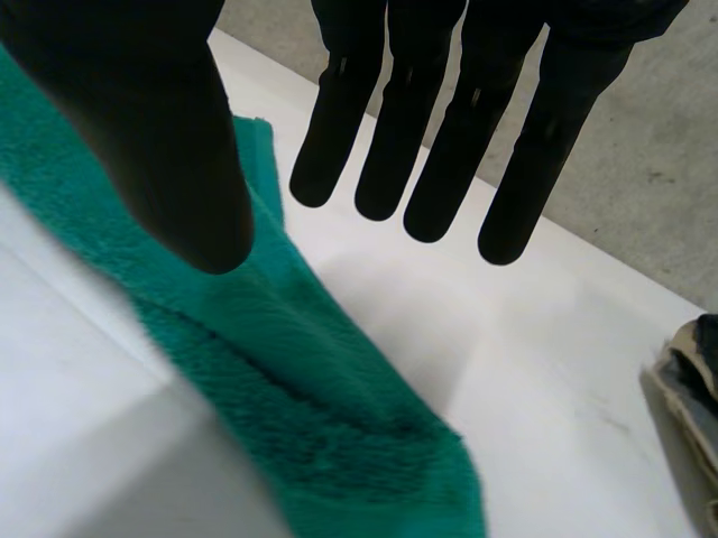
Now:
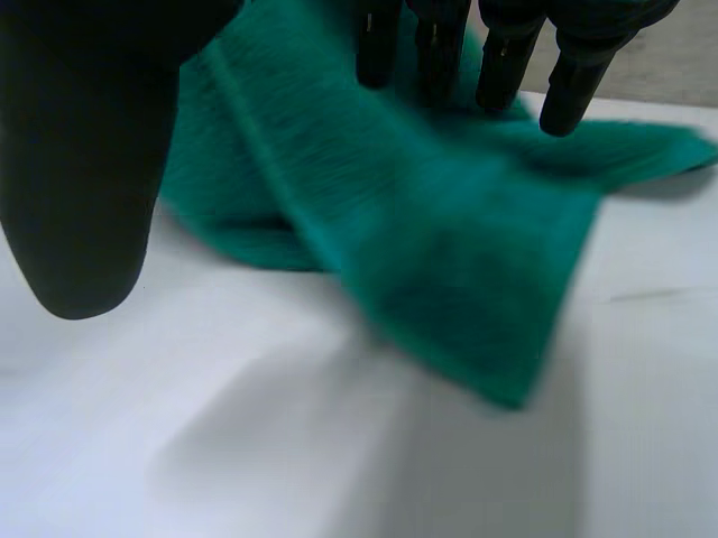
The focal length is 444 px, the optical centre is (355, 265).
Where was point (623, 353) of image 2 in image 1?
[119, 382]
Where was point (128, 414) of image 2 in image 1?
out of view
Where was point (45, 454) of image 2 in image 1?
out of view
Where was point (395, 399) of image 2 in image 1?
out of view
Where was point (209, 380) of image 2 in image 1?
out of view
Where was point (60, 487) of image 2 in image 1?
out of view
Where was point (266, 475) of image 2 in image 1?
out of view
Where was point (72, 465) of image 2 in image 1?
out of view
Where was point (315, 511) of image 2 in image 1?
out of view
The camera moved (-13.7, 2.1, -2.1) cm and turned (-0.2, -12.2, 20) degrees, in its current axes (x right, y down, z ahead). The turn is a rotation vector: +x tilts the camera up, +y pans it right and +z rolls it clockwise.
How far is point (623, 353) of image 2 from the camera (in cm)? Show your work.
Match in image 1: (119, 382)
Lens distortion: small
Without the rotation = (119, 382) rotated by (0.2, 12.2, -20) degrees = (276, 425)
Disparity in x = 276 − 623 = -347 px
Pixels from centre = 276 − 355 = -79 px
Depth = (focal length × move right − pixels from centre × move ahead) / disparity = (444 × (-13.7) − (-79) × (-2.1)) / (-347) = (-6082.8 − 165.9) / (-347) = -6248.7 / (-347) = 18.0 cm
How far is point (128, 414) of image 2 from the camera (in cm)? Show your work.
Match in image 1: out of view, so can't triangulate
Estimated depth ≈ 16.5 cm
